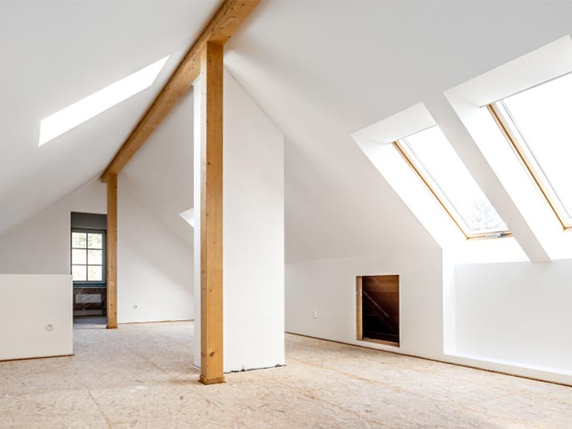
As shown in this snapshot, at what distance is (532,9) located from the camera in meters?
2.74

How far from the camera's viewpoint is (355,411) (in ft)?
10.7

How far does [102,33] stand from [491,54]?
7.94ft

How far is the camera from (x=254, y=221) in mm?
4875

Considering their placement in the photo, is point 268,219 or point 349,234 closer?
point 268,219

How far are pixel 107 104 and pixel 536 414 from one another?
4.43 m

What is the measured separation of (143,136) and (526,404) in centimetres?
569

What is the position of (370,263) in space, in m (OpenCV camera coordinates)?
(1.06, 0.61, 6.13)

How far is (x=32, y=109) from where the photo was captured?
338 centimetres

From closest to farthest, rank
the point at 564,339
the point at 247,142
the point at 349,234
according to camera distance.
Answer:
the point at 564,339, the point at 247,142, the point at 349,234

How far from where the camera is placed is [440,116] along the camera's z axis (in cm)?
379

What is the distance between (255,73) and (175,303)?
6770mm

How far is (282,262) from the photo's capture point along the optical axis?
5043 mm

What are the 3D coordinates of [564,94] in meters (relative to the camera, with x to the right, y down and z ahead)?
(2.01, -0.87, 3.54)

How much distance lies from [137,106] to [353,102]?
2.84m

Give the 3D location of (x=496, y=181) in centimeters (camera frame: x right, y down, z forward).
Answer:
(170, -26, 396)

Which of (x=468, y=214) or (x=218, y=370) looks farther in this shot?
(x=468, y=214)

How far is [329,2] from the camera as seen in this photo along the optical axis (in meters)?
3.50

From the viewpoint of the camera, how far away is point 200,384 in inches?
160

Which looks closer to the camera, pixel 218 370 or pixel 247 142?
pixel 218 370

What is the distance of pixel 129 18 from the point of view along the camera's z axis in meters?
3.08

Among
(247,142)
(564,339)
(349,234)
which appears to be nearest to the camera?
(564,339)

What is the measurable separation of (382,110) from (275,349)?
2504 mm
